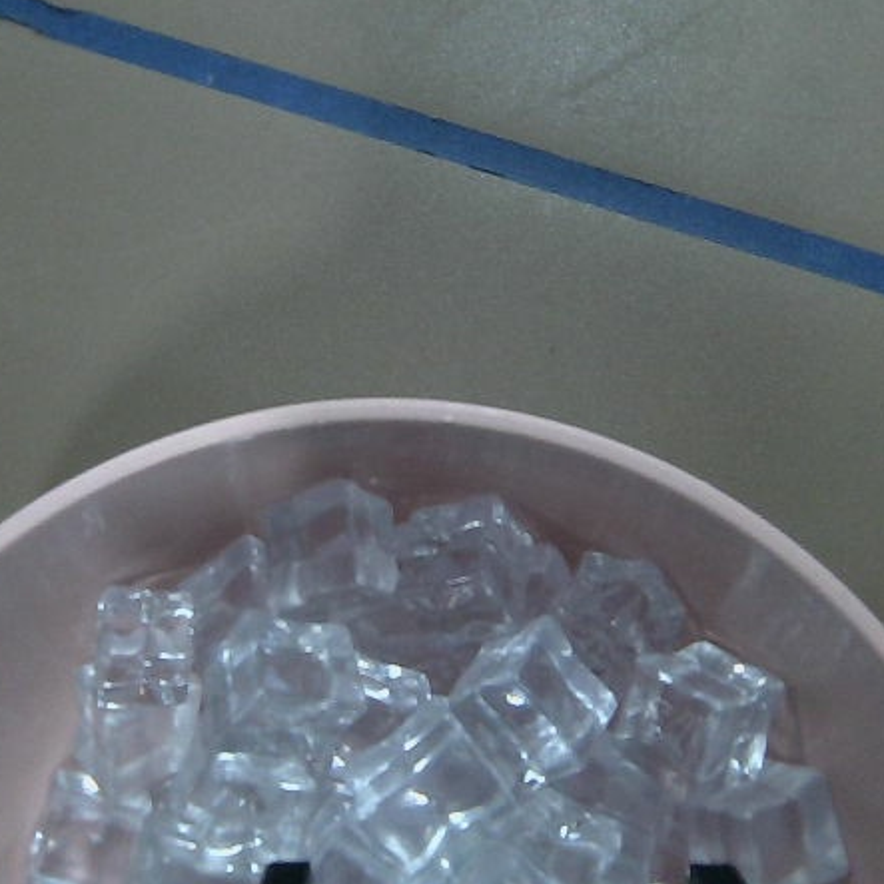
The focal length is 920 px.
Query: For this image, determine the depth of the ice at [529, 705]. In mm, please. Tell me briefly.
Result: I'd estimate 183 mm.
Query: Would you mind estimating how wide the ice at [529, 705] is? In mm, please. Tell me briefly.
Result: It measures about 26 mm.
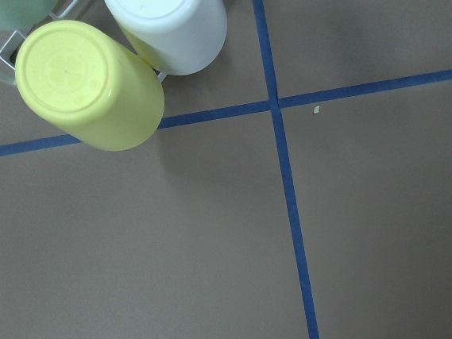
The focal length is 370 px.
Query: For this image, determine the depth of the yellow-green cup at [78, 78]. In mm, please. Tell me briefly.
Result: I'd estimate 198 mm.
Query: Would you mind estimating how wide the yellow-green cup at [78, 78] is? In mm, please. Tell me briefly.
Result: It measures about 58 mm.
